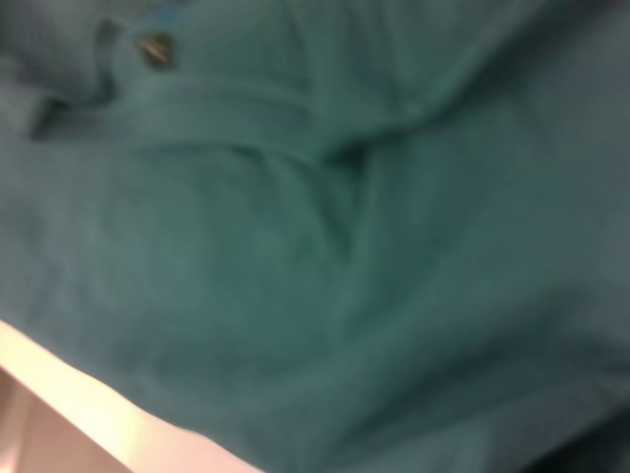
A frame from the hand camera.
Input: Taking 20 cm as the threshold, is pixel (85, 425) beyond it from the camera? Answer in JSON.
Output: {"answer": true}
